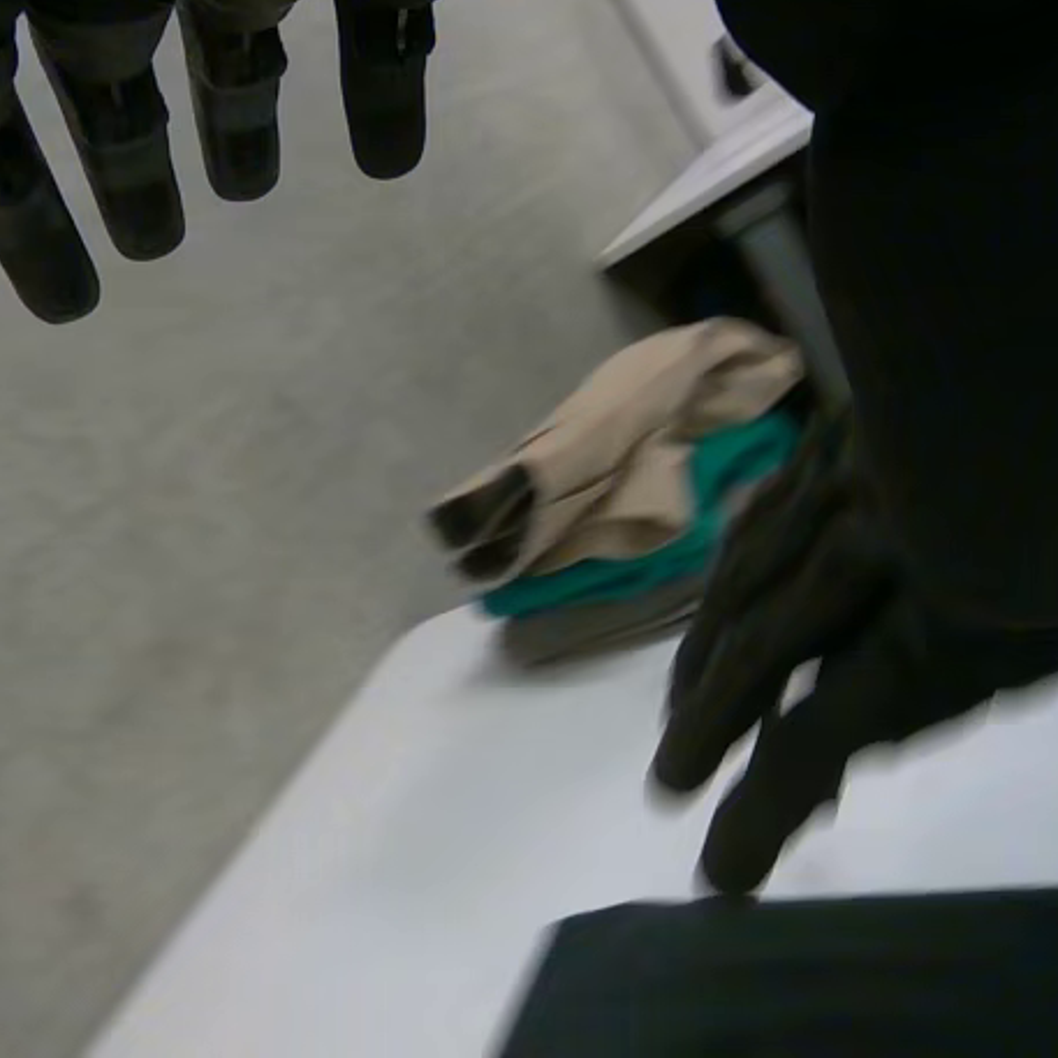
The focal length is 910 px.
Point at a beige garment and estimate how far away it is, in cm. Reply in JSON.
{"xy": [596, 485], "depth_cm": 54.7}
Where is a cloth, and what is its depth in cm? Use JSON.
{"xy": [735, 457], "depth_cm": 59.0}
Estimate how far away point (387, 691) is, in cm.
86.2
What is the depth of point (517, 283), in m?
1.472
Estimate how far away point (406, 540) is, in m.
1.053
